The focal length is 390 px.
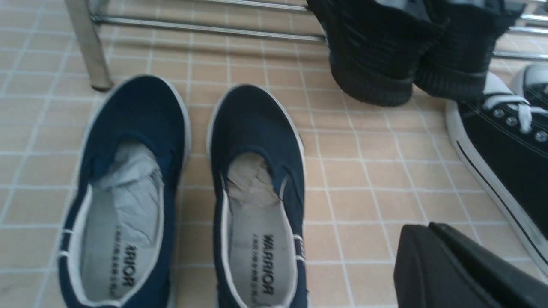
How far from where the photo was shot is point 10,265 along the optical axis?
0.976ft

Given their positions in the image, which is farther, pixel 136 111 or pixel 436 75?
pixel 436 75

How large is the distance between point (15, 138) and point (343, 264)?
0.333 m

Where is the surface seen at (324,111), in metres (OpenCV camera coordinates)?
(0.059, -0.057, 0.466)

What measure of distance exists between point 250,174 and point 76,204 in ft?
0.452

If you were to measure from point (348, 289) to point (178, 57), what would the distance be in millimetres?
344

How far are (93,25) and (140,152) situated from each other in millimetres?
162

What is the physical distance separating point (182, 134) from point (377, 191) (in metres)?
0.203

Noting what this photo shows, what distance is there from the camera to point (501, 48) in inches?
24.69

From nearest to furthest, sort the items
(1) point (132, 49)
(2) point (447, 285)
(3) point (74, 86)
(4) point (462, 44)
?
(2) point (447, 285) → (4) point (462, 44) → (3) point (74, 86) → (1) point (132, 49)

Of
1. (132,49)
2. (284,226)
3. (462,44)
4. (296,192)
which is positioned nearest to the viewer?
(284,226)

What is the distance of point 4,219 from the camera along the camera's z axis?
1.054 ft

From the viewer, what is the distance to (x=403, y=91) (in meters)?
0.378

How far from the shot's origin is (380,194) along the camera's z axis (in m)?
0.396

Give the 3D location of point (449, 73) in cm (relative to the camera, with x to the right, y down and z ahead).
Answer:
(17.2, -8.4, 38.5)

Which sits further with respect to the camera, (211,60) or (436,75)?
(211,60)

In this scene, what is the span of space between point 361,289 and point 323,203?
87 mm

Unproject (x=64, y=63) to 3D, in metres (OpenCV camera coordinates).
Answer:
(-0.246, -0.111, 0.453)

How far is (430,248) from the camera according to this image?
100mm

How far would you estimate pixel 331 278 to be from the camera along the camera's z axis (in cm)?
32.9

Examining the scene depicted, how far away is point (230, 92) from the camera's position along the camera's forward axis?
395 millimetres

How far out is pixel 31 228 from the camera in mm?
320

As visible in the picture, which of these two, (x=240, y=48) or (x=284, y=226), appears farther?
(x=240, y=48)
